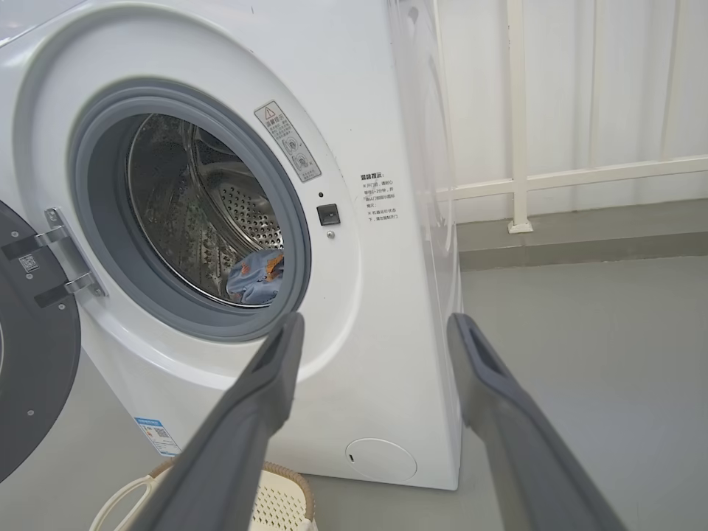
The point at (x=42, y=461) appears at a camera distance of 77.1 centimetres.
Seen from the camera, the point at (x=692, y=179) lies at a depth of 98.5 centimetres.
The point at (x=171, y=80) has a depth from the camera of 36.2 centimetres.
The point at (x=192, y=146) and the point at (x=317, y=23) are 53.0 centimetres apart.
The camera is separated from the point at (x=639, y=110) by 89.3 centimetres.
